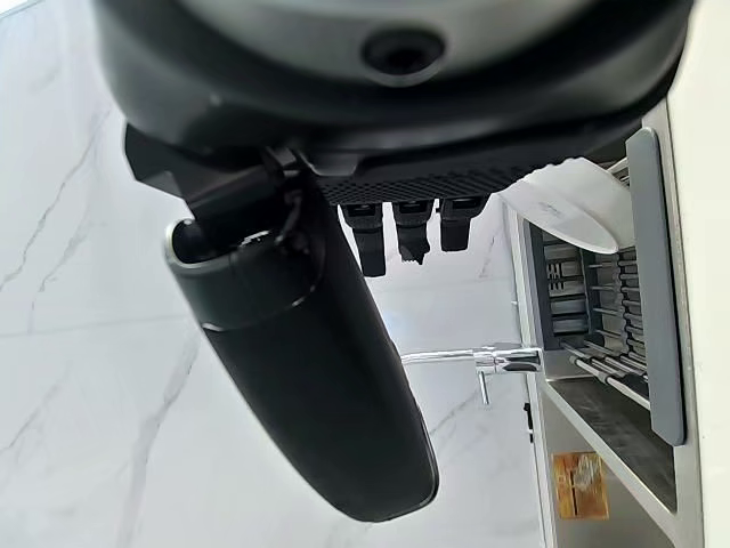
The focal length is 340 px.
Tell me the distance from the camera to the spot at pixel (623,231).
Around 28.6cm

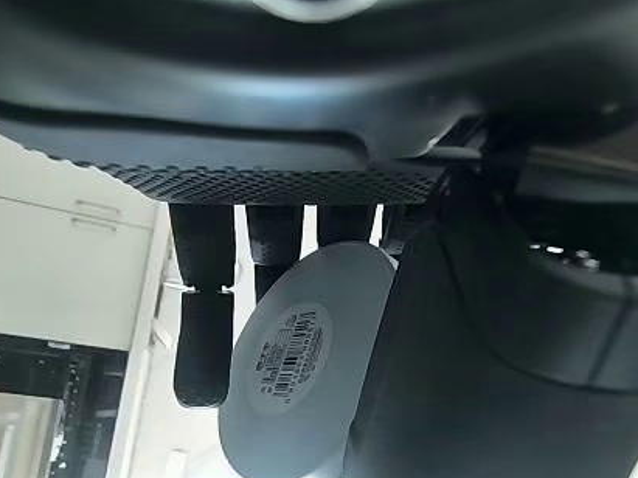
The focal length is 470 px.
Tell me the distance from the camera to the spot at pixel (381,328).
Around 7.0cm

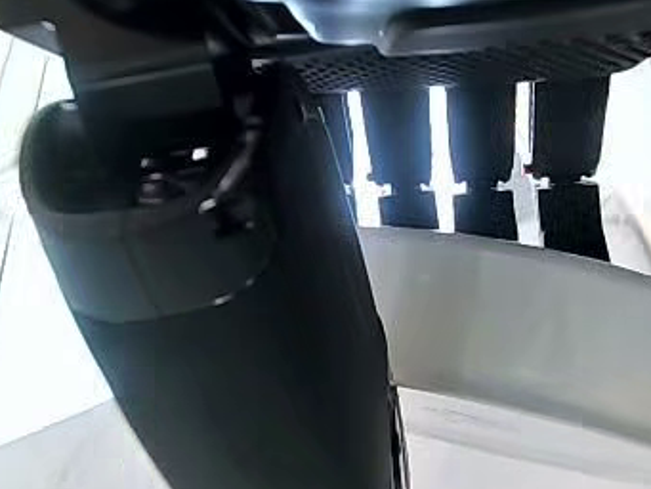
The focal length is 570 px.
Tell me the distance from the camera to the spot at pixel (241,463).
Around 6.9cm

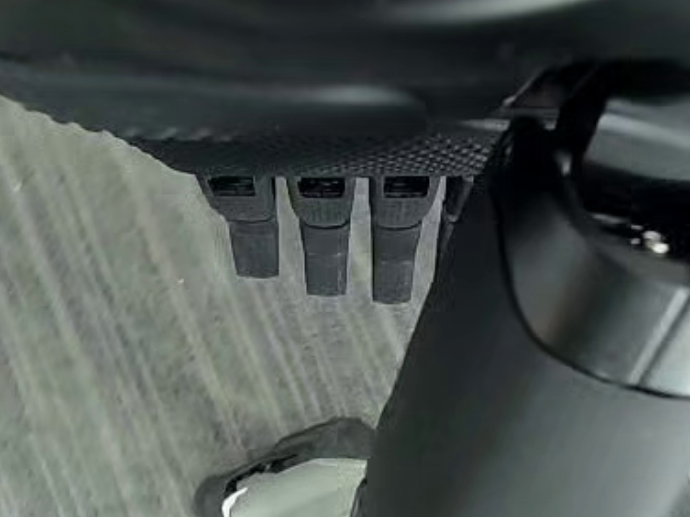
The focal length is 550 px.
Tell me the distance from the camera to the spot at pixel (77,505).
Around 50.2cm

